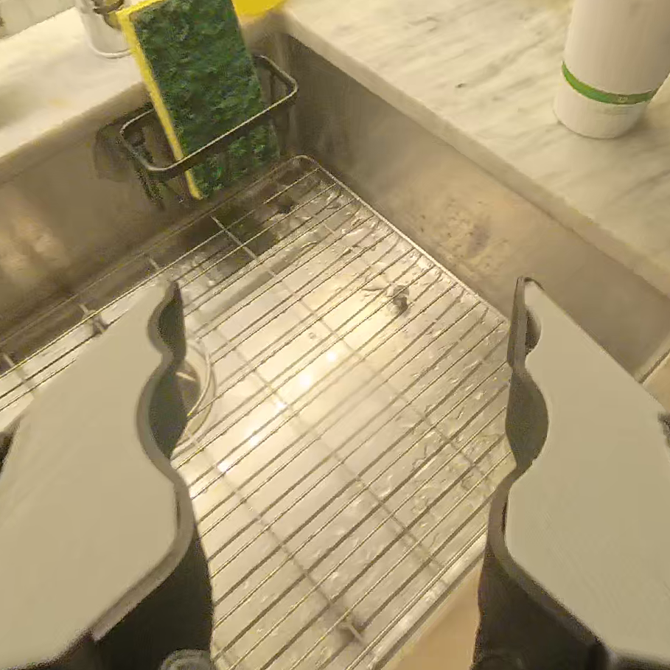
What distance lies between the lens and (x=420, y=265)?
0.59 m

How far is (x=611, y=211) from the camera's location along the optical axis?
39.8 centimetres

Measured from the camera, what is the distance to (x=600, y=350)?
0.11 meters

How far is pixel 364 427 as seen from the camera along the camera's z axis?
50.9 cm

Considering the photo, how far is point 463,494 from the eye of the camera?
0.47 metres

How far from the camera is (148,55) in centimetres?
45.6

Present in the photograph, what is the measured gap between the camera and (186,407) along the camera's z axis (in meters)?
0.53

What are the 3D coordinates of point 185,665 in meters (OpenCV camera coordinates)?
(-0.015, 0.033, 0.060)

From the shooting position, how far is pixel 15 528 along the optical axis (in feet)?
0.25

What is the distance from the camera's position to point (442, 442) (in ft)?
1.64
